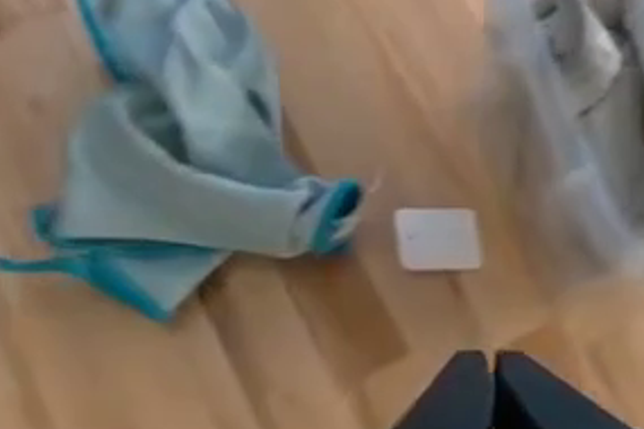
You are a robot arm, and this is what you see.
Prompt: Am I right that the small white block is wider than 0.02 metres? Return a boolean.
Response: true

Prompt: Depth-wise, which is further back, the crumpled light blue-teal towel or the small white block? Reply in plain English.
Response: My answer is the small white block.

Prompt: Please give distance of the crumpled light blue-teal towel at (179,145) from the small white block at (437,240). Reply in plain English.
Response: Looks like 0.150 metres.

